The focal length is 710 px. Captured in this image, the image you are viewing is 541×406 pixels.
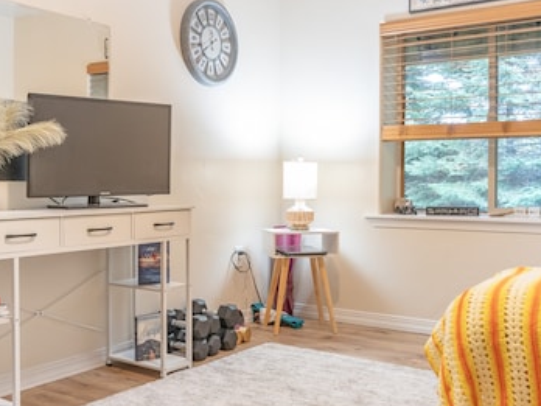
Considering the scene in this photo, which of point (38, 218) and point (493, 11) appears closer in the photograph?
point (38, 218)

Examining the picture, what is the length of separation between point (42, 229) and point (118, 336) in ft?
3.88

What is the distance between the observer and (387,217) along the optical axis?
4.83 metres

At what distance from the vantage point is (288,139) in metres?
5.30

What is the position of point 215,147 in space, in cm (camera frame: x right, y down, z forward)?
(-36, -37, 466)

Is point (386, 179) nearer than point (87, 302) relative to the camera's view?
No

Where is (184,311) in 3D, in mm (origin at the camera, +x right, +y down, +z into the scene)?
(-505, 636, 4137)

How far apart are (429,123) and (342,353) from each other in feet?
5.42

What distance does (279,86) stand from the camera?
5296mm

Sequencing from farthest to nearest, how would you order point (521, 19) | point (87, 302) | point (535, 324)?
point (521, 19), point (87, 302), point (535, 324)

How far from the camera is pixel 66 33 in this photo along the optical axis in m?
3.52

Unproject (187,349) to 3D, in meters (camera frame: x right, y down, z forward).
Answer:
(-0.44, 0.78, 3.76)

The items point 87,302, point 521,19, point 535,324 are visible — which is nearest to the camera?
point 535,324

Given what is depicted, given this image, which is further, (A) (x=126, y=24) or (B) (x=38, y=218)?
(A) (x=126, y=24)

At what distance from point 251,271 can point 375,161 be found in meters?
1.16

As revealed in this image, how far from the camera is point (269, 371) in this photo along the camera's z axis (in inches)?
146

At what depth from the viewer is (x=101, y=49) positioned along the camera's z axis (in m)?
3.75

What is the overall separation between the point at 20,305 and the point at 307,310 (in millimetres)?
2394

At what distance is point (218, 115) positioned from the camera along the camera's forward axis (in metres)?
4.69

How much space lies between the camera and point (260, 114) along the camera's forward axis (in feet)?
16.7

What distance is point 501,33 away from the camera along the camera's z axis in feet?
14.7

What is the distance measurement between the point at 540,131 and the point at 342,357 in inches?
70.7

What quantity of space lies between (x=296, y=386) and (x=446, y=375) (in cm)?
138
